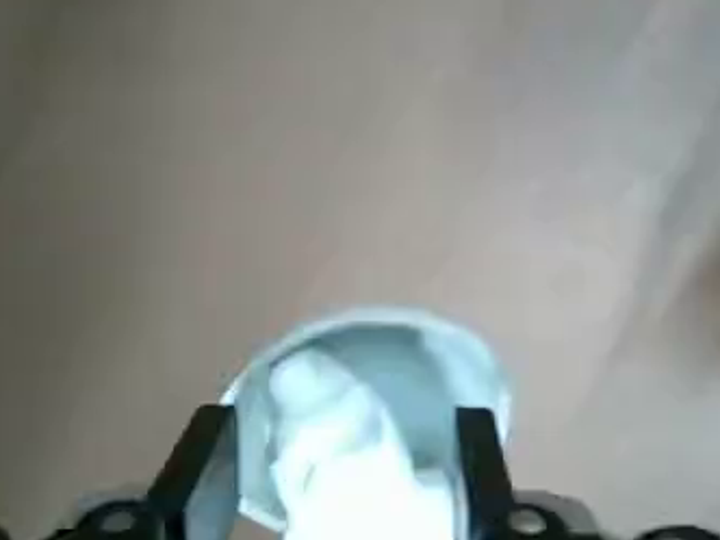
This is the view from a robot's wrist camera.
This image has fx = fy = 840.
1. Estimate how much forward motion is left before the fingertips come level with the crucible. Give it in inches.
About 0.3 in
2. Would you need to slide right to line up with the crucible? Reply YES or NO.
YES
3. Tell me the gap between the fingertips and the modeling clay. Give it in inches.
About 0.7 in
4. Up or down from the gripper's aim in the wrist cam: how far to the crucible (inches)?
Up by 0.5 in
